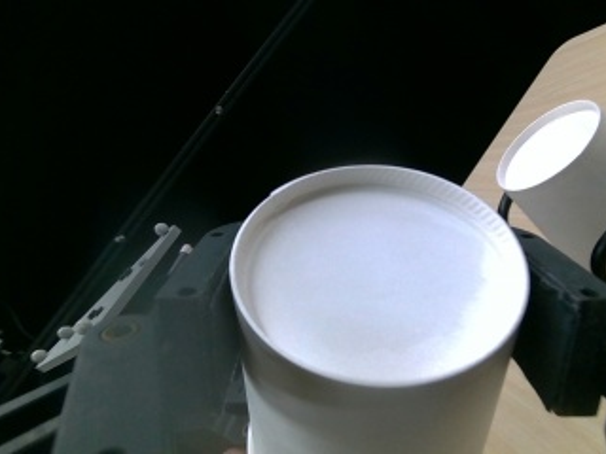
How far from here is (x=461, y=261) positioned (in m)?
0.08

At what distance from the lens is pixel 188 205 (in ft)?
3.77

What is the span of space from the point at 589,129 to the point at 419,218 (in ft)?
0.41

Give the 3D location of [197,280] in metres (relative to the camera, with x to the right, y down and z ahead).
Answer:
(-0.019, 0.010, 0.076)

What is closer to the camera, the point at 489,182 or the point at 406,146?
the point at 489,182

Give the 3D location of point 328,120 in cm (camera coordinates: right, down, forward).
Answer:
(7.2, -29.7, 114.1)

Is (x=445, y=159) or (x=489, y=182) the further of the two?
(x=445, y=159)

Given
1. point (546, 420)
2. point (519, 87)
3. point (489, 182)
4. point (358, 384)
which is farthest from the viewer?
point (519, 87)

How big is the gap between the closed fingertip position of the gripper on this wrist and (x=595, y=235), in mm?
131

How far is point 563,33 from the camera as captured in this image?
996 millimetres

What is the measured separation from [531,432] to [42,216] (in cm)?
117.7

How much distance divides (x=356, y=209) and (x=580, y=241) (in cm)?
14.6

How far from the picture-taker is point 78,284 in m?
1.14

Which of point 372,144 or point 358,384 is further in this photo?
point 372,144

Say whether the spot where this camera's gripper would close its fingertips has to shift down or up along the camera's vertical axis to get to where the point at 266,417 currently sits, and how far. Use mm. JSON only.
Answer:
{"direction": "down", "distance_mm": 31}

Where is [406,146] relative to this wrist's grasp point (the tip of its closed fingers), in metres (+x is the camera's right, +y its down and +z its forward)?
(0.274, -0.232, 1.026)

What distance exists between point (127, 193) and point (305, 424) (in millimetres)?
1151

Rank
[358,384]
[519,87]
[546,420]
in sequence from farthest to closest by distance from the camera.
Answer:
[519,87], [546,420], [358,384]

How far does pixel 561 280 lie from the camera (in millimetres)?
72

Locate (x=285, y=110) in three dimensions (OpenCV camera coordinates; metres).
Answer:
(-0.048, -0.323, 1.144)

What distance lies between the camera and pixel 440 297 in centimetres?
7.8

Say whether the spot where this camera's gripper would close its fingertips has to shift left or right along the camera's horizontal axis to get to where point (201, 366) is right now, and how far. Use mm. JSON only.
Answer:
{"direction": "left", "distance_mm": 34}

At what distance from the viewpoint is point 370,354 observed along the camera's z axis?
70 mm

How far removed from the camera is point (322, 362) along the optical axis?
0.229 feet

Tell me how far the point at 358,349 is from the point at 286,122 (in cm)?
112.1

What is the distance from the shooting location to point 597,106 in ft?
0.56
